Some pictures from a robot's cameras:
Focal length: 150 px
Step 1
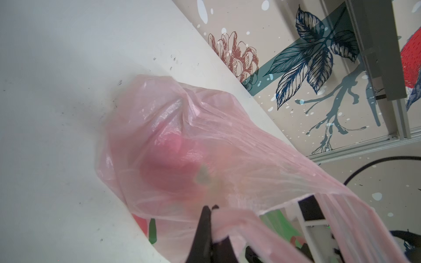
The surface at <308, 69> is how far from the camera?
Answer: About 57.2 centimetres.
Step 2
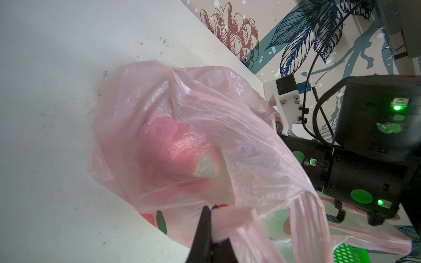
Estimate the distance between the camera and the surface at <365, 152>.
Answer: About 12.9 centimetres.
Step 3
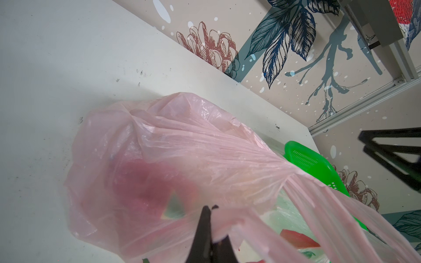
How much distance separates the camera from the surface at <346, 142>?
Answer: About 74.1 centimetres.
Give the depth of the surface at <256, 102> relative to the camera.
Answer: About 62.8 centimetres.
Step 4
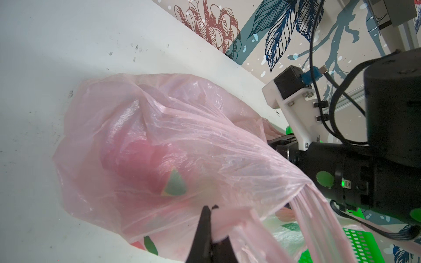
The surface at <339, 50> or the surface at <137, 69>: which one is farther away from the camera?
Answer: The surface at <339, 50>.
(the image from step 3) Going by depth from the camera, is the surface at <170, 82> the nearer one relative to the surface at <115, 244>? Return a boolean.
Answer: False
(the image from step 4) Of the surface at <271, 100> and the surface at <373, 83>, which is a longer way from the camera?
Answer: The surface at <271, 100>.
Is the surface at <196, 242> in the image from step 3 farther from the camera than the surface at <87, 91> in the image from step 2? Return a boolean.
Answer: False
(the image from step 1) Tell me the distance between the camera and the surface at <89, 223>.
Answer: About 16.4 centimetres.
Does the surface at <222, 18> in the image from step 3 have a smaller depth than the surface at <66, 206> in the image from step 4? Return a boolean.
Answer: False
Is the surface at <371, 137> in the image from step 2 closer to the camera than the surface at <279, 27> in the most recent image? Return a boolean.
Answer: True
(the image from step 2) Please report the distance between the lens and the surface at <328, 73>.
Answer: About 61.2 centimetres.
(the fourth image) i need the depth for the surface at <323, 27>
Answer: About 52.4 centimetres.
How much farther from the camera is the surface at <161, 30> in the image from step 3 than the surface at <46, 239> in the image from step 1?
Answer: 35.2 centimetres.
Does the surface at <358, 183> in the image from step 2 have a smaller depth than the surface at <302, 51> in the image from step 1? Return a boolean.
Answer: True
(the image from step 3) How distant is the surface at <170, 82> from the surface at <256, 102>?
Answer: About 38.4 centimetres.
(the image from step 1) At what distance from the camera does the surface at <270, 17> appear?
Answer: About 47.9 centimetres.
